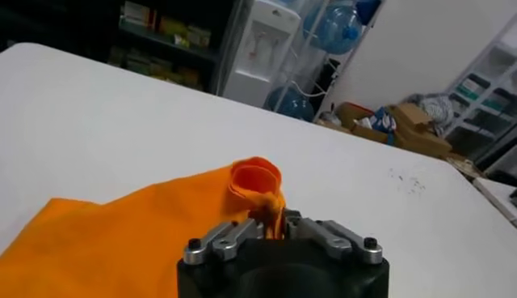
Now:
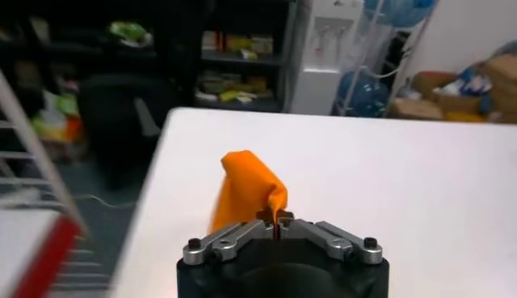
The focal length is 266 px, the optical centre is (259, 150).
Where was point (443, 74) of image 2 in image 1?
[362, 108]
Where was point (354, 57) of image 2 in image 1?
[286, 72]
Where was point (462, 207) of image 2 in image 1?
[326, 205]
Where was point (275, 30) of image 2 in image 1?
[215, 26]
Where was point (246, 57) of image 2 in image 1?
[178, 42]
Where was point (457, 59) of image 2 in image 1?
[375, 98]
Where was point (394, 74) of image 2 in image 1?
[321, 96]
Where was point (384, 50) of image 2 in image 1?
[315, 74]
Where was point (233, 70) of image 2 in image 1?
[164, 56]
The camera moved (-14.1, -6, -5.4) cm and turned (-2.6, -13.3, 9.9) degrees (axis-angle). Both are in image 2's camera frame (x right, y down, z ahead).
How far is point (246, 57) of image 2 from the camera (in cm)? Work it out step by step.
Same point in image 1: (178, 42)
Lens distortion: small
With the camera's turn undone = (178, 42) rotated by (2.6, 13.3, -9.9) degrees = (223, 43)
Parallax in x = 223 - 246 = -23 px
Pixels from centre = 223 - 259 = -36 px
Depth = (focal length * move right - pixels from centre * move ahead) / parallax = (266 * (-14.1) - (-36) * (-5.4)) / (-23) = (-3750.6 - 194.4) / (-23) = -3945 / (-23) = 171.5 cm
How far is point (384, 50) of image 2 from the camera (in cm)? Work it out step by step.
Same point in image 1: (315, 74)
Lens distortion: small
With the camera's turn undone = (315, 74) rotated by (2.6, 13.3, -9.9) degrees = (368, 39)
Parallax in x = 368 - 384 = -16 px
Pixels from centre = 368 - 259 = 109 px
Depth = (focal length * move right - pixels from centre * move ahead) / parallax = (266 * (-14.1) - 109 * (-5.4)) / (-16) = (-3750.6 - (-588.6)) / (-16) = -3162 / (-16) = 197.6 cm
